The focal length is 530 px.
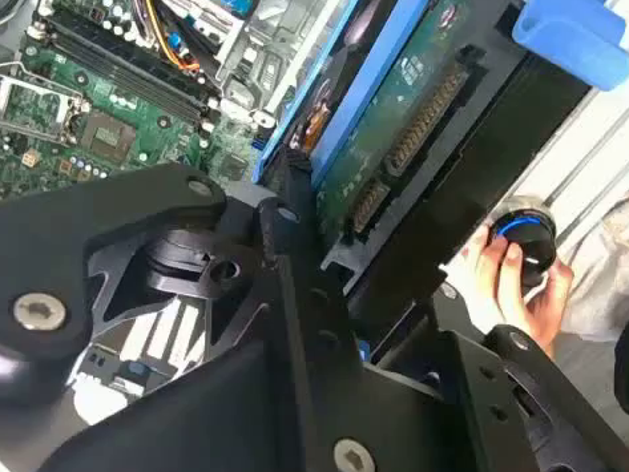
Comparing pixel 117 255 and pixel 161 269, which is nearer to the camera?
pixel 117 255

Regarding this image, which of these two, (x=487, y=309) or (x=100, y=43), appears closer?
(x=100, y=43)

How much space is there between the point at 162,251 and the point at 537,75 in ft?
0.256

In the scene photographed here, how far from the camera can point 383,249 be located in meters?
0.112

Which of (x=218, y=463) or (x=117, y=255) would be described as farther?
(x=117, y=255)

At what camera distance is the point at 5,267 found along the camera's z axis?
0.221ft

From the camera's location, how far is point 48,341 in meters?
0.062

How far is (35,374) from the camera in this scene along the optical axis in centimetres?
6.1

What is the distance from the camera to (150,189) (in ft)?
0.321

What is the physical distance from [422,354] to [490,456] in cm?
3.4

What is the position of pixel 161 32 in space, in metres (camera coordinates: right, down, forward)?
(-0.110, -0.147, 0.376)

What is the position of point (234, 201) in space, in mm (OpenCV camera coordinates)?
(-18, -8, 117)

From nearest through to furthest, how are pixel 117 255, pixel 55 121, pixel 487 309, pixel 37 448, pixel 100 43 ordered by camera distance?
pixel 37 448, pixel 117 255, pixel 100 43, pixel 55 121, pixel 487 309

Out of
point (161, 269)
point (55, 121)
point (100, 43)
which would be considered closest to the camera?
point (161, 269)

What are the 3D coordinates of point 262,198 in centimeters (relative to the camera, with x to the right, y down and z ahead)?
(-1.2, -0.9, 12.4)

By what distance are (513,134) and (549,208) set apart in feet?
1.532

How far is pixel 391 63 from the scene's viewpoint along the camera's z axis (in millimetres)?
126

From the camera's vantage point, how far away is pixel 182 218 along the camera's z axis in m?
0.100

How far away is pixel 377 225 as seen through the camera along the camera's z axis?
0.371ft

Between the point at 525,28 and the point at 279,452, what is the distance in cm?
7.6

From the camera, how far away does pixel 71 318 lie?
0.216 ft

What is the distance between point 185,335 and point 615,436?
0.481 metres

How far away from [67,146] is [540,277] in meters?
0.458
